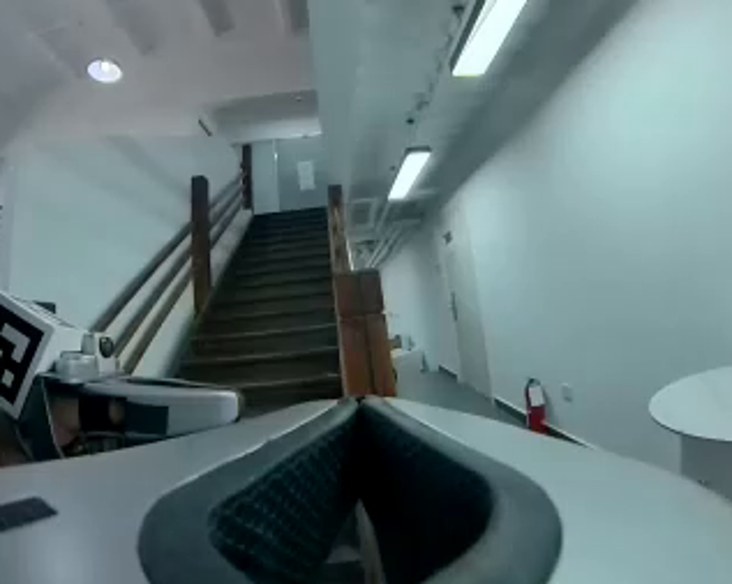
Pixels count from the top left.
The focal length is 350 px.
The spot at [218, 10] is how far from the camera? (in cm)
348.5 cm.

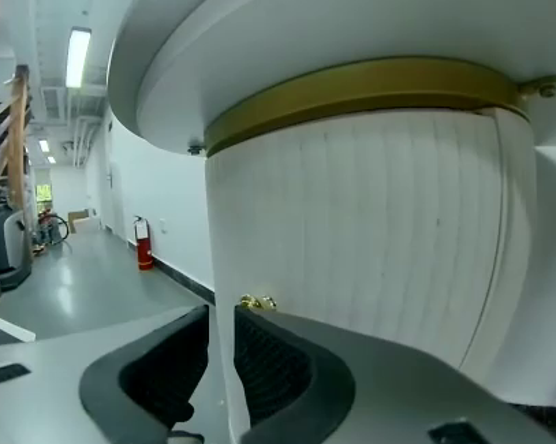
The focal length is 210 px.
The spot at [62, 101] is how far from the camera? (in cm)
169.0 cm.

